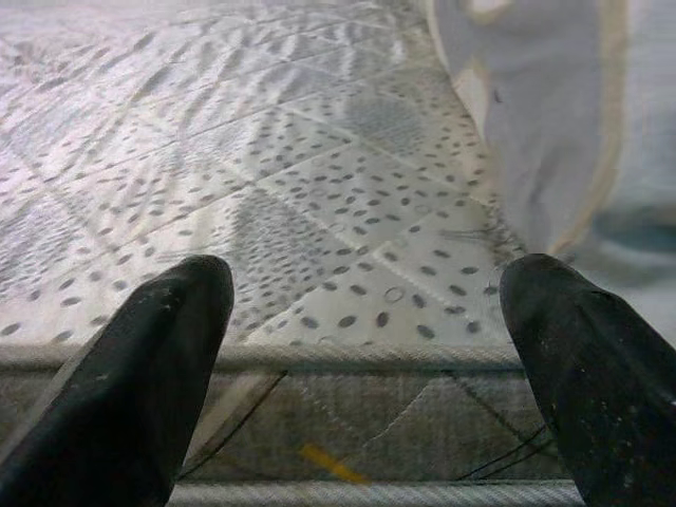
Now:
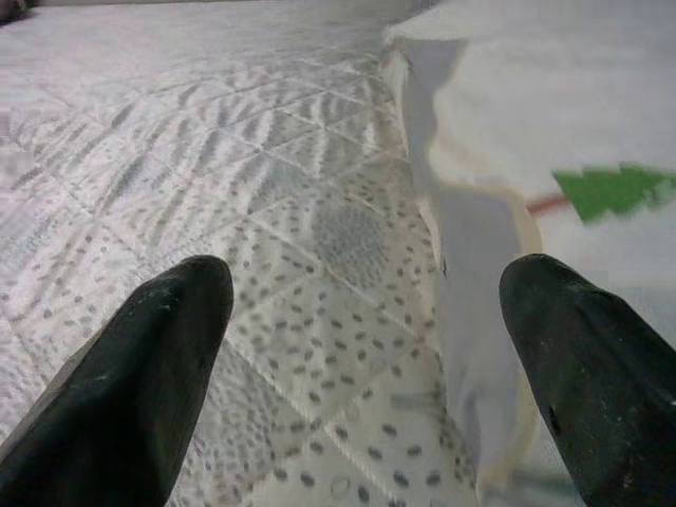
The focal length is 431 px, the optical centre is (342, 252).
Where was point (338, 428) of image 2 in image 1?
[387, 253]
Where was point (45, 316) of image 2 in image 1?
[78, 177]
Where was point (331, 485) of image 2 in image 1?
[383, 294]
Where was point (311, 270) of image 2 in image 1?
[347, 142]
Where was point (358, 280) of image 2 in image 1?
[396, 150]
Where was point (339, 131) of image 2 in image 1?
[365, 47]
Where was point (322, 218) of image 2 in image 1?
[355, 106]
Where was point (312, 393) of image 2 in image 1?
[356, 227]
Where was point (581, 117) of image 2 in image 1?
out of view
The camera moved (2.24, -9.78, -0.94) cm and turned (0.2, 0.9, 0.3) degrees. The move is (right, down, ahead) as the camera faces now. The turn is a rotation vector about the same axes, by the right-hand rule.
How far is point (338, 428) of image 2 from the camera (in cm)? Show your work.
In image 1: (387, 253)
Lens distortion: small
With the camera's turn undone = (387, 253) rotated by (-0.2, -0.9, -0.3) degrees = (380, 254)
Shift in y = 254 - 428 = -174 px
Pixels from centre = 254 - 252 = 2 px
Depth = (focal length · move down - pixels from centre · move ahead) / shift = (431 · (-9.78) - 2 · (-0.94)) / (-174) = (-4215.18 - (-1.88)) / (-174) = -4213.3 / (-174) = 24.2 cm
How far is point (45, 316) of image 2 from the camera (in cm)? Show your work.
In image 1: (78, 177)
Lens distortion: small
With the camera's turn undone = (78, 177) rotated by (-0.2, -0.9, -0.3) degrees = (68, 179)
Shift in y = 179 - 316 = -137 px
Pixels from centre = 179 - 252 = -73 px
Depth = (focal length · move down - pixels from centre · move ahead) / shift = (431 · (-9.78) - (-73) · (-0.94)) / (-137) = (-4215.18 - 68.62) / (-137) = -4283.8 / (-137) = 31.3 cm
